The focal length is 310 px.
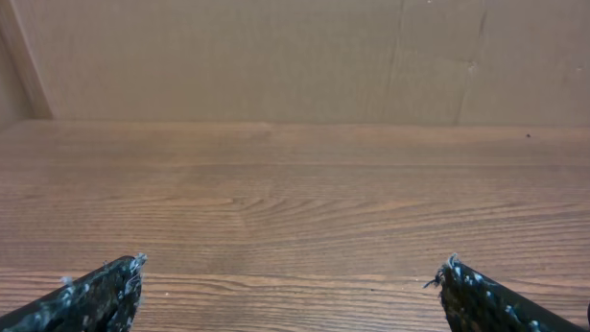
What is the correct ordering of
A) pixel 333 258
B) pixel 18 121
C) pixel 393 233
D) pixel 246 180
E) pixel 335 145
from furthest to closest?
pixel 18 121
pixel 335 145
pixel 246 180
pixel 393 233
pixel 333 258

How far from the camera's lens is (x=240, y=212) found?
0.381m

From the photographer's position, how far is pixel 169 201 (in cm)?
40.0

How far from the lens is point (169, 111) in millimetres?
623

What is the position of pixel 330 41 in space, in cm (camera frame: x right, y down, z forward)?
(6.3, -22.1, 55.2)

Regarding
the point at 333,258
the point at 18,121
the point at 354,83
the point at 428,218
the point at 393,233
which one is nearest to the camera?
the point at 333,258

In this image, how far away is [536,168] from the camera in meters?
0.474

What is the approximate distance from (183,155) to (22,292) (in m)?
0.266

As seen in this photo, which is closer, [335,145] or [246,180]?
[246,180]

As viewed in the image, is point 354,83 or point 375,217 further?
point 354,83

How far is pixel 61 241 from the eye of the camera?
1.110ft

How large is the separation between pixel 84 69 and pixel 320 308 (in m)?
0.610

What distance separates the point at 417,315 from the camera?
264 millimetres

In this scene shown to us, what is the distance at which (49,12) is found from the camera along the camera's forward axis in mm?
542

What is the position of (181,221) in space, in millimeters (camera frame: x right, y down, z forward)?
(-134, 65, 369)

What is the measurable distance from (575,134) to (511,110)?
117 mm

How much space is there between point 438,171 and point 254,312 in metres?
0.340

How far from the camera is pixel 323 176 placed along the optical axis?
0.453 m

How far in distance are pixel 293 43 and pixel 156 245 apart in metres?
0.402

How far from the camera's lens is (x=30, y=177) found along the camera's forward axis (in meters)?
0.445

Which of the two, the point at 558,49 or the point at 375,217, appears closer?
the point at 375,217

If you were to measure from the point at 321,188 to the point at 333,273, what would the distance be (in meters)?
0.145

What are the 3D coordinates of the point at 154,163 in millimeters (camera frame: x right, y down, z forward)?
(-217, -4, 482)
